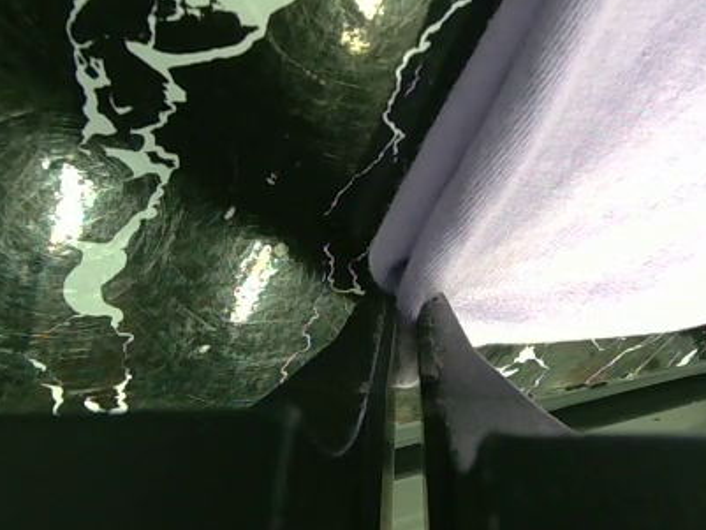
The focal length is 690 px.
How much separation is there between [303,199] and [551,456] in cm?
8.5

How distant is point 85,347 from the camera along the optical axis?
129mm

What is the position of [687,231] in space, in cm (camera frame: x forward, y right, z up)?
(16.7, 8.5, 0.8)

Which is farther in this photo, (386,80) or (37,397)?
(37,397)

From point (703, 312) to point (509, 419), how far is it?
0.582 feet

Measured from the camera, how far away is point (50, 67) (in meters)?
0.08

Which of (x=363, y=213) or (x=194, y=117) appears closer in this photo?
(x=194, y=117)

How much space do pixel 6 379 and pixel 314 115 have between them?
0.241 feet

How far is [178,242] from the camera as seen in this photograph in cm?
11.6

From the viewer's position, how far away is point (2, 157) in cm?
9.2

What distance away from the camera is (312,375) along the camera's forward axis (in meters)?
0.10

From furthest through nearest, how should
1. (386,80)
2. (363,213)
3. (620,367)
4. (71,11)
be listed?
(620,367) → (363,213) → (386,80) → (71,11)

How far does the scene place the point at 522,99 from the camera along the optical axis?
0.343ft

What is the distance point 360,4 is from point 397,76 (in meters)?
0.01

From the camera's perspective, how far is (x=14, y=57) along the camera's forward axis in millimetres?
82

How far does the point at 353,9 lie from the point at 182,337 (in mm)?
74

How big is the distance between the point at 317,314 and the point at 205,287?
0.03 meters

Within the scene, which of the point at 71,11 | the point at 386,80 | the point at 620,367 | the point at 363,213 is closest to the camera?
the point at 71,11

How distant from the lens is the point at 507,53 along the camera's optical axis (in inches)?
3.98

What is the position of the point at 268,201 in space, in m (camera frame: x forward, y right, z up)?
(0.116, -0.014, 0.011)

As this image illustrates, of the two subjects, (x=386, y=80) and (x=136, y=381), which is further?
(x=136, y=381)

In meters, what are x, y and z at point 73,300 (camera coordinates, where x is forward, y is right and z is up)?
(0.118, -0.046, -0.006)

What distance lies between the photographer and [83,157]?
9.6 centimetres
